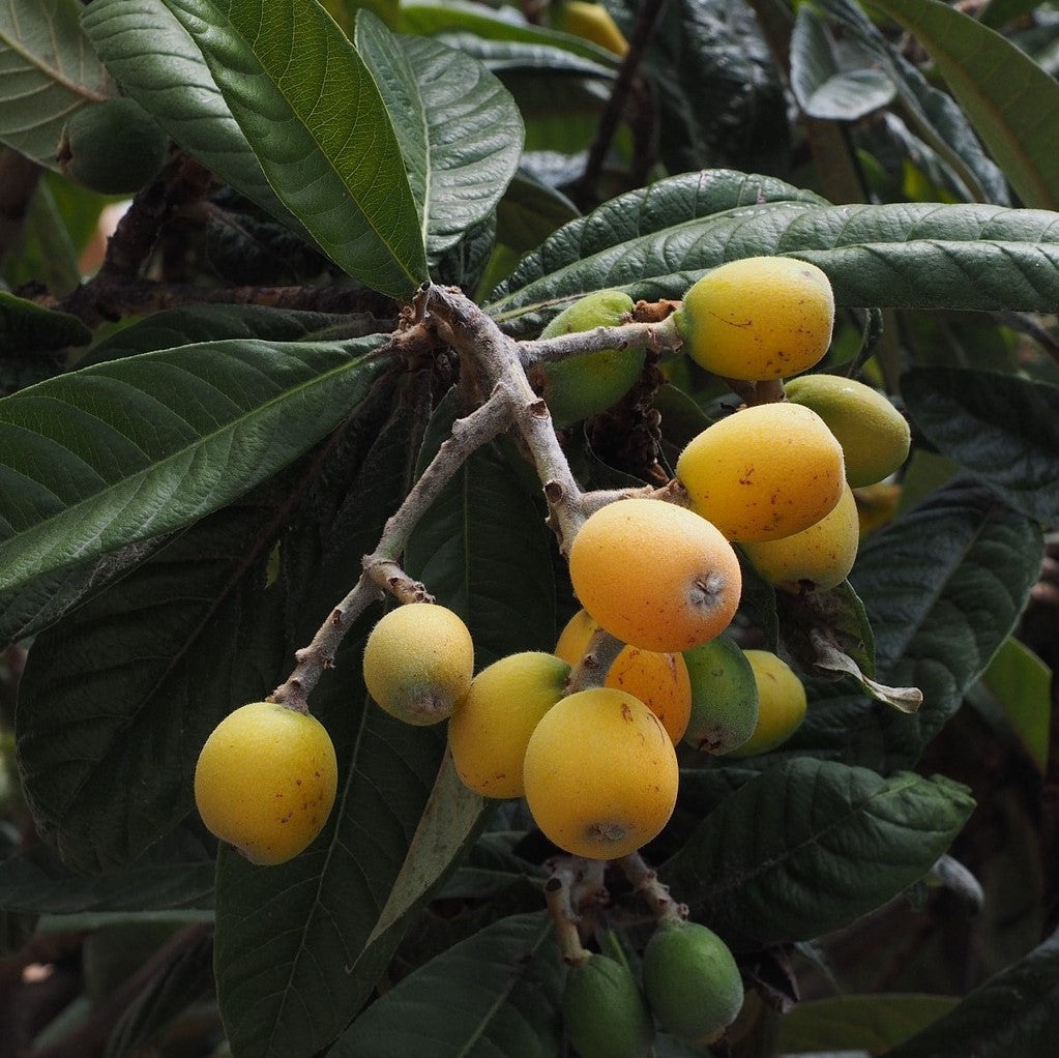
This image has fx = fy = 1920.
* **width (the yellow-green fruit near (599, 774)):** 36 millimeters
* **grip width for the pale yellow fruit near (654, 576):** 36 millimeters
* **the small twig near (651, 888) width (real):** 6 millimeters
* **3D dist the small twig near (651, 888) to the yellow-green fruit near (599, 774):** 151 millimeters
